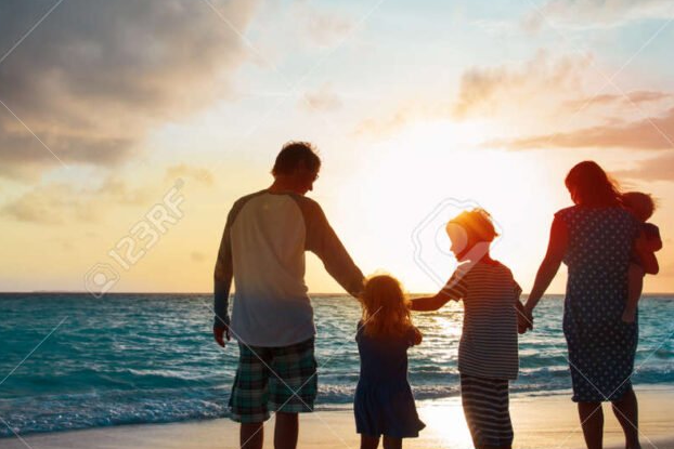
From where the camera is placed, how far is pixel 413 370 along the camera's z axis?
587 inches

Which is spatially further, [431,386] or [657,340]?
[657,340]

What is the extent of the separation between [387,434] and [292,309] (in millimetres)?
797

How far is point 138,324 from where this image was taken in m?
27.8

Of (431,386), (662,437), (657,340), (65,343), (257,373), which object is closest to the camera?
(257,373)

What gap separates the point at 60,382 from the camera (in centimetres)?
1470

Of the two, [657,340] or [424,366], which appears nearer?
[424,366]

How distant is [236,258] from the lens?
433 centimetres

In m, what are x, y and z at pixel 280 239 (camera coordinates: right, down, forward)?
(-0.30, 0.08, 4.23)

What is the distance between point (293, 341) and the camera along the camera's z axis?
4.18 meters

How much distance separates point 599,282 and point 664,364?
13.5 metres

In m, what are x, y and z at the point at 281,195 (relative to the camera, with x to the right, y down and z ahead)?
(-0.30, -0.15, 4.28)

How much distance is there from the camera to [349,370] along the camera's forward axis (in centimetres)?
1568

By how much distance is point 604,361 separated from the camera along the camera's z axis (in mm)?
4730

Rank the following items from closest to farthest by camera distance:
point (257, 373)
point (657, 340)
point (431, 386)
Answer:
point (257, 373)
point (431, 386)
point (657, 340)

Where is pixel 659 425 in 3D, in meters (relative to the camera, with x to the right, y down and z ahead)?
(3.25, 2.04, 8.40)

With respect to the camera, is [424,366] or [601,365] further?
[424,366]

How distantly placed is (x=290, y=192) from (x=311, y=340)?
797 mm

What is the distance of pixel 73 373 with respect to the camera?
15.5 m

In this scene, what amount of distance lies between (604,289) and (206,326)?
2457cm

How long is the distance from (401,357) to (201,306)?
4221cm

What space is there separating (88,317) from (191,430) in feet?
78.6

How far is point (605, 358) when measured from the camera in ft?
15.5
